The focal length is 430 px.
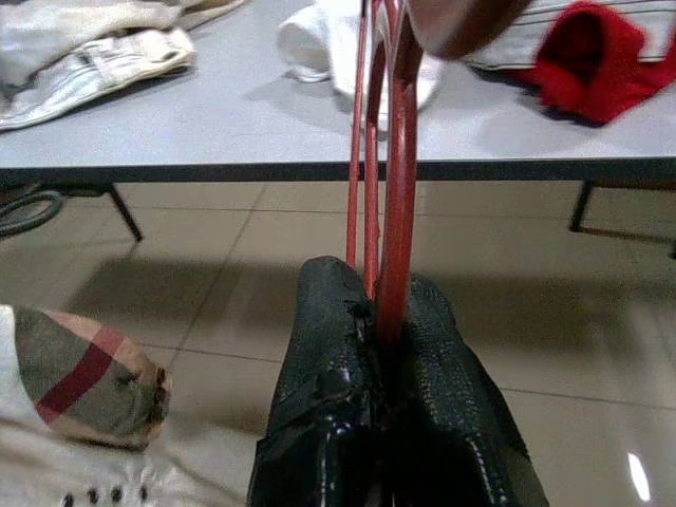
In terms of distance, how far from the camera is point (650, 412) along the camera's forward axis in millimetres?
812

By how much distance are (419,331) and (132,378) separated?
0.932 ft

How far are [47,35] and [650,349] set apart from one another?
1.13 meters

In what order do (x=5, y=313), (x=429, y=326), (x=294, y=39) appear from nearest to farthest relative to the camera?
(x=429, y=326), (x=5, y=313), (x=294, y=39)

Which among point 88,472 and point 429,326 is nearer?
point 429,326

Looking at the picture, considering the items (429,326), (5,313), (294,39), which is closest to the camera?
(429,326)

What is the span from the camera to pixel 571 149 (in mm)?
263

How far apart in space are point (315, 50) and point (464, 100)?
0.14 m

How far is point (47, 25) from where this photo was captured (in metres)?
0.41

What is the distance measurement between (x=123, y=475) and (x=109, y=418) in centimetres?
7.9

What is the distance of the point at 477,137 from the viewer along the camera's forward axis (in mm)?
288

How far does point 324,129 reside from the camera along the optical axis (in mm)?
328

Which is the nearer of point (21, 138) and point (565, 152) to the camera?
point (565, 152)

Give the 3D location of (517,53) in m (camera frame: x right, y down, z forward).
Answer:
(0.129, -0.141, 0.308)

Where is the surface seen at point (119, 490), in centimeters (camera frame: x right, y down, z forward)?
(-16.7, 18.5, 32.6)

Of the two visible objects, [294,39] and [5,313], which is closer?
[5,313]

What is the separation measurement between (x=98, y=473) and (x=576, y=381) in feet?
2.85

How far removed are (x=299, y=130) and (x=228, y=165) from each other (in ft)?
0.20

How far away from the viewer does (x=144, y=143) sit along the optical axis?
353 millimetres

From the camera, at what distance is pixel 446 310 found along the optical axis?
7.3 centimetres

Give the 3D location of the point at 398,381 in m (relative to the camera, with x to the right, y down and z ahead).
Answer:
(0.009, 0.019, 0.062)

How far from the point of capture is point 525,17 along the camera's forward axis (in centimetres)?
29.4

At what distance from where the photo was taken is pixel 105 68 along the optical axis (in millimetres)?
425
